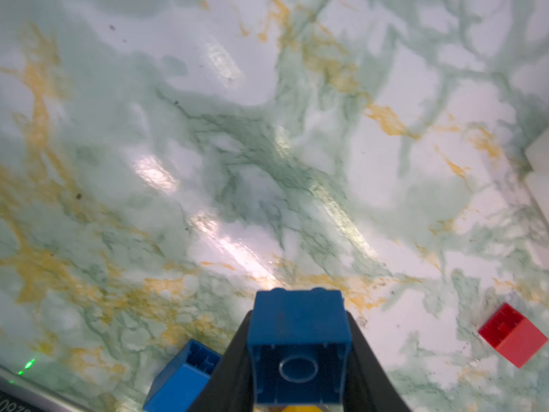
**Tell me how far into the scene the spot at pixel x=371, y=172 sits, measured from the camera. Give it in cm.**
13.0 centimetres

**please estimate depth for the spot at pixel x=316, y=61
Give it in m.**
0.110 metres

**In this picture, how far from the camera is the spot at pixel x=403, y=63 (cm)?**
11.2 centimetres

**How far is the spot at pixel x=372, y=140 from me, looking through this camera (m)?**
0.124 metres

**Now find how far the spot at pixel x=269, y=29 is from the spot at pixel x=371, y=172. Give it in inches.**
3.5 inches

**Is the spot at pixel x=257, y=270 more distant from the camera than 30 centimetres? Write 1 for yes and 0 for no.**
0

